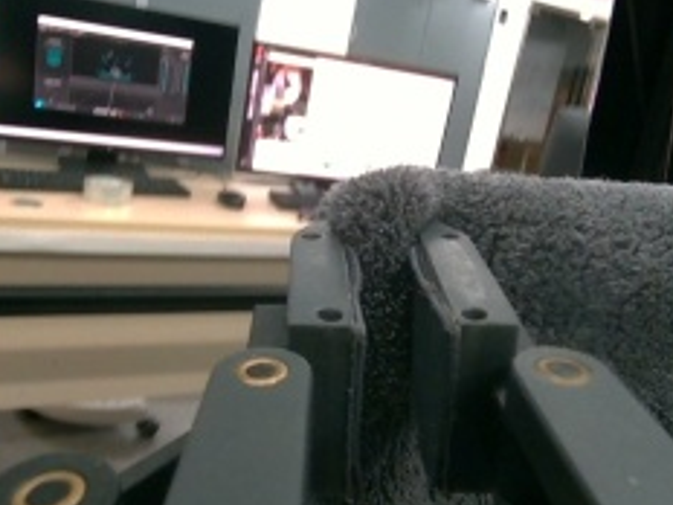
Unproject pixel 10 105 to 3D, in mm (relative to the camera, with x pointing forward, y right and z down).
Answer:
(1433, -765, -343)

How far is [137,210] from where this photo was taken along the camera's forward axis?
4.389 ft

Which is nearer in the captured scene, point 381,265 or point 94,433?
point 381,265

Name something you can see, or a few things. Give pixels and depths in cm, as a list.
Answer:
- fluffy towel (636, 311): 12.7 cm

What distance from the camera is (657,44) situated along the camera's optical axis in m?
1.37

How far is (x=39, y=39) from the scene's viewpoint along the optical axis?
4.672 ft

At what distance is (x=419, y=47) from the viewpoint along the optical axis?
4.61m

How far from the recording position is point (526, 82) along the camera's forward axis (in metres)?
5.23

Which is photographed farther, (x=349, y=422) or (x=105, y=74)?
(x=105, y=74)

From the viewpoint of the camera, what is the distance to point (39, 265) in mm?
1168

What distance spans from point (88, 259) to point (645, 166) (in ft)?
3.99

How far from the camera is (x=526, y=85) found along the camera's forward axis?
524.2 cm

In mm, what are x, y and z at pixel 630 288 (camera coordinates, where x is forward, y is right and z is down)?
(126, 58, 7)

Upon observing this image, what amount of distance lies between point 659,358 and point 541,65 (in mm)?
5607

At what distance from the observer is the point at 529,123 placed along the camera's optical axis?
5.38m

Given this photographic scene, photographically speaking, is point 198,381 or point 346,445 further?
point 198,381

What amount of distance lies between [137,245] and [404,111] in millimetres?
934

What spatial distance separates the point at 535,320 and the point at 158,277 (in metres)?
1.22
